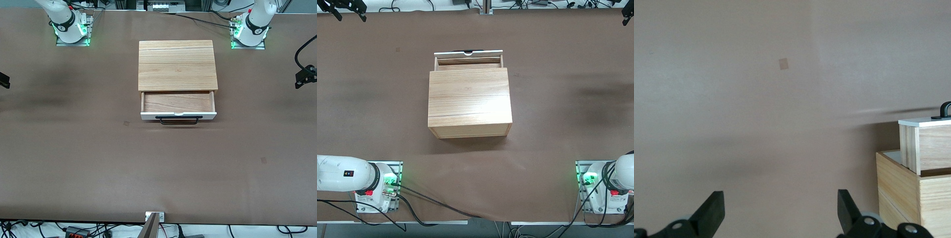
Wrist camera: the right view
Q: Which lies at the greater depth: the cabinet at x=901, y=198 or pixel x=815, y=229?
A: Pixel x=815, y=229.
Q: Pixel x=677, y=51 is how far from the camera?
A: Around 53.5 centimeters.
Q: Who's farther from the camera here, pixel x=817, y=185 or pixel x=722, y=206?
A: Pixel x=817, y=185.
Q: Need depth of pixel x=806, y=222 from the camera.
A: Around 60.2 centimeters.
